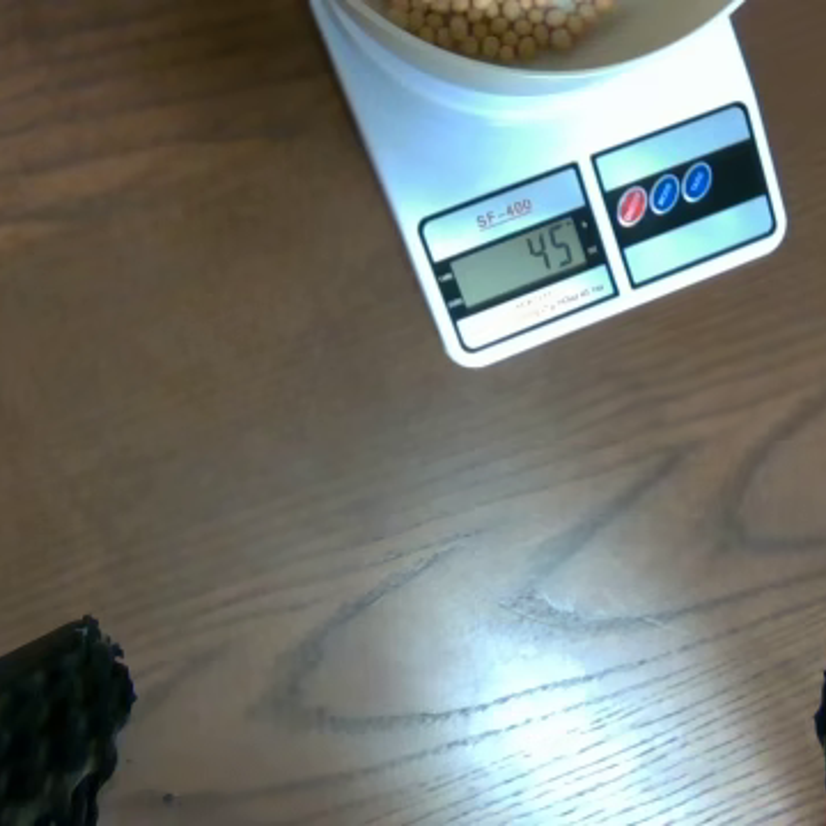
**Question:** To line the hand up with the scale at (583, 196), how far left or right, and how far up or down?
**Answer:** right by 4.0 cm; up by 2.0 cm

**Question:** How far is the scale in front of your fingers, counting only the gripper's forward direction?
**Answer:** 22.9 cm

